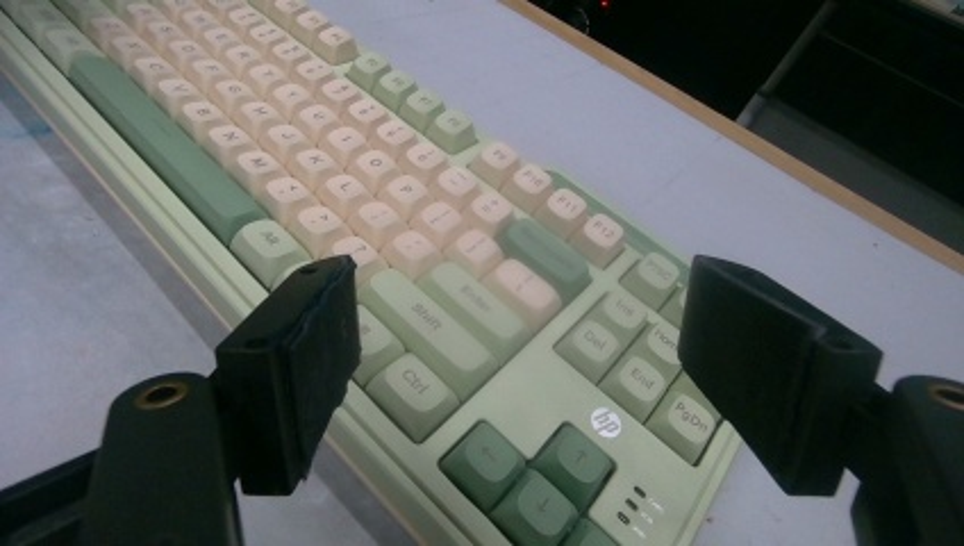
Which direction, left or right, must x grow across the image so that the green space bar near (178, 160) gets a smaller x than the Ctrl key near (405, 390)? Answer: Right
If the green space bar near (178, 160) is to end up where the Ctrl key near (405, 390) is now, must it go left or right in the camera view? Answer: Right
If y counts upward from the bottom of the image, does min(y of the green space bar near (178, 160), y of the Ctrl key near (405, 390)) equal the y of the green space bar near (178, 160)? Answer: No
